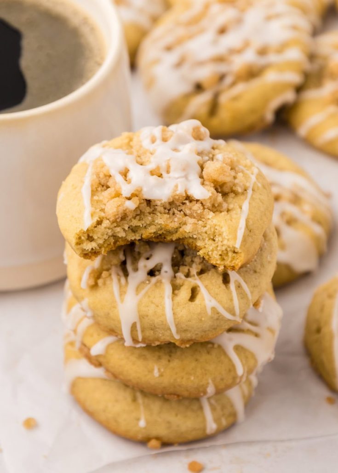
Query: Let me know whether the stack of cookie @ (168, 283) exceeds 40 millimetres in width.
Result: Yes
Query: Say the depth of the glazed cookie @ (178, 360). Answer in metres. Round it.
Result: About 0.34 metres
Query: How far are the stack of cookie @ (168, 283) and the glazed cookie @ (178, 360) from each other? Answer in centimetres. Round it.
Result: About 4 centimetres
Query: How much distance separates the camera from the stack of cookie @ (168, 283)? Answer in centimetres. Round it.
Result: About 32 centimetres
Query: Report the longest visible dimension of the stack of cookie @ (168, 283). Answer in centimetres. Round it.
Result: About 10 centimetres
